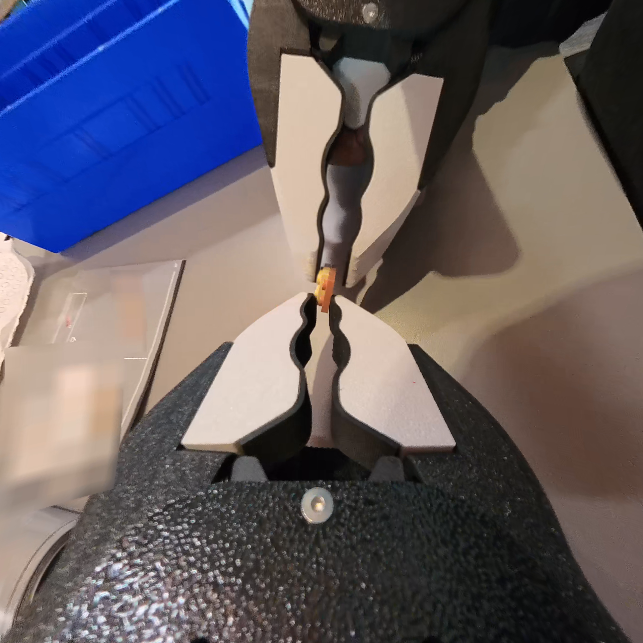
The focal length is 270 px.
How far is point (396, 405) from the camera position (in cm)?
7.2

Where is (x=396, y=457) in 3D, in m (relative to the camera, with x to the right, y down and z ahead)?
(0.017, 0.031, 0.062)

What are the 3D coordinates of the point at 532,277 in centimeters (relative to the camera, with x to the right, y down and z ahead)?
(11.7, -2.4, 14.9)

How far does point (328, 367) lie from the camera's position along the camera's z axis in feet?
0.54

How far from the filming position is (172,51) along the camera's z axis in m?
0.18

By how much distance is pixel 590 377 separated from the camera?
12.7 centimetres

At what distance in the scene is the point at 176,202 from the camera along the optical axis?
0.26 meters

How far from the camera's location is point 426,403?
73 millimetres

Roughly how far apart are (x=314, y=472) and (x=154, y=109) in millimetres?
276

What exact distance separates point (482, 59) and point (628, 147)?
0.11 metres

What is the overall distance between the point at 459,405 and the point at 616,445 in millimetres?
105

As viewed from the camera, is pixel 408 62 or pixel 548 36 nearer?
pixel 408 62

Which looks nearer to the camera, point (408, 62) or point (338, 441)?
point (338, 441)

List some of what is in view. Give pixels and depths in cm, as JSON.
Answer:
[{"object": "blue bin", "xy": [104, 122], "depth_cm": 19.9}]

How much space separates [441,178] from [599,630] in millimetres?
211

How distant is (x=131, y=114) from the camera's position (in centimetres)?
20.1

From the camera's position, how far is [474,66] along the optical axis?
10.6cm
